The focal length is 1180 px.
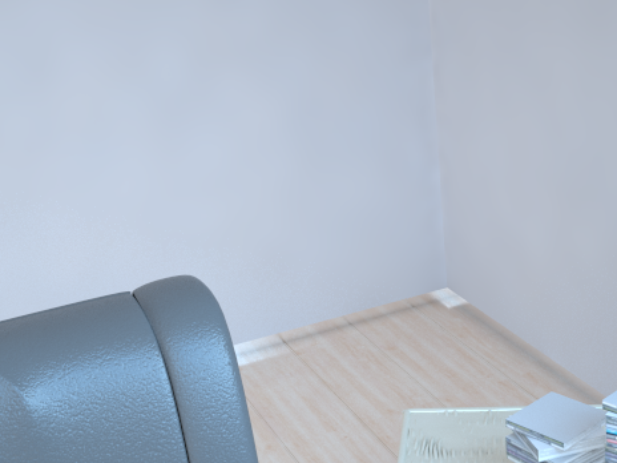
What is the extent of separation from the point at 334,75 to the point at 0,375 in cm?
274

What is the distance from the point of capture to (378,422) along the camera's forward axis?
3.47 metres

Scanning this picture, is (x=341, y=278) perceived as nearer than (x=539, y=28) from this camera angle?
No

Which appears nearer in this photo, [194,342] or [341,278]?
[194,342]

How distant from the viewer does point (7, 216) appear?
356 cm

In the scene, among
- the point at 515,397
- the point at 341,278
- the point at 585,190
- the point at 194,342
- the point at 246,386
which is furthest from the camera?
the point at 341,278

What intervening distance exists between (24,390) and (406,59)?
287 centimetres

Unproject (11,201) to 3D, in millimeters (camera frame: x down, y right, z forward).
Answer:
(-89, -895, 3550)

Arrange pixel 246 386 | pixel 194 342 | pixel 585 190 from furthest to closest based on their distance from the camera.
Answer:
pixel 246 386, pixel 585 190, pixel 194 342

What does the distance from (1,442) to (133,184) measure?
2525mm

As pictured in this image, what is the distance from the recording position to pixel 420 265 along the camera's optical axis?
13.7 ft

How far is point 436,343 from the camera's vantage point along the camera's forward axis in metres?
3.92

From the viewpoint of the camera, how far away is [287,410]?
360 centimetres

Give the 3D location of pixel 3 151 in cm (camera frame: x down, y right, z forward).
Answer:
(-24, -90, 350)

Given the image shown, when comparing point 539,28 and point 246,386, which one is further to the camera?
point 246,386

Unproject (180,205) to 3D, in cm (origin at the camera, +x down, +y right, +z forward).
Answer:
(-8, -41, 376)

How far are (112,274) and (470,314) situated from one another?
1.25 m

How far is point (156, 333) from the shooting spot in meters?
1.27

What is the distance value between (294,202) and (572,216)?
971 mm

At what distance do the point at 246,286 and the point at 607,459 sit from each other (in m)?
2.15

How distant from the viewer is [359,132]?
3.93 metres

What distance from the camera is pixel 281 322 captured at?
4022 millimetres

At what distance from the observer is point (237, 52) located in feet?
12.1
